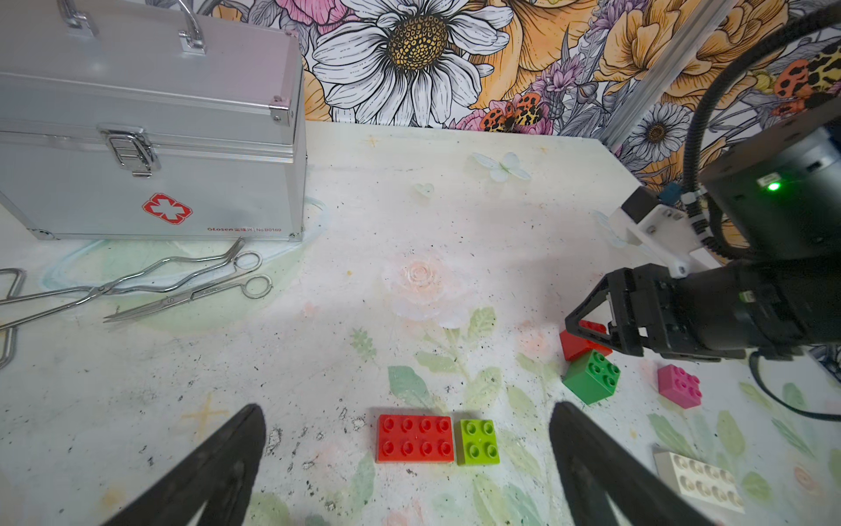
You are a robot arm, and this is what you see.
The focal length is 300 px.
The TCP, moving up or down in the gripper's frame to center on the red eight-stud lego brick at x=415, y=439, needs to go 15 centimetres down.
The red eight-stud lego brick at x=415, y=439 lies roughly 17 centimetres from the fingertips.
